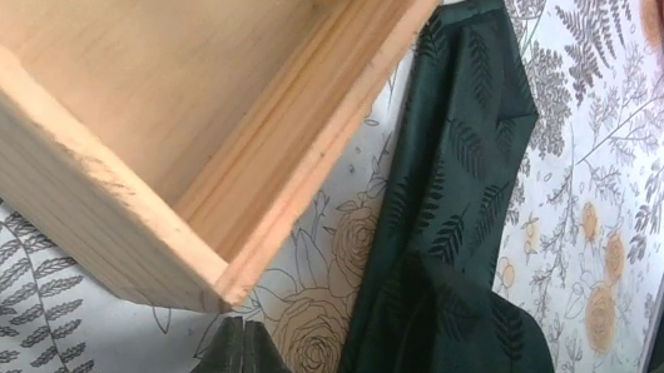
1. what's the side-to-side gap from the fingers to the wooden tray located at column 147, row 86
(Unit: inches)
left 1.0 in
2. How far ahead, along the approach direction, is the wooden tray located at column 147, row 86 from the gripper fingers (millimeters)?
40 mm
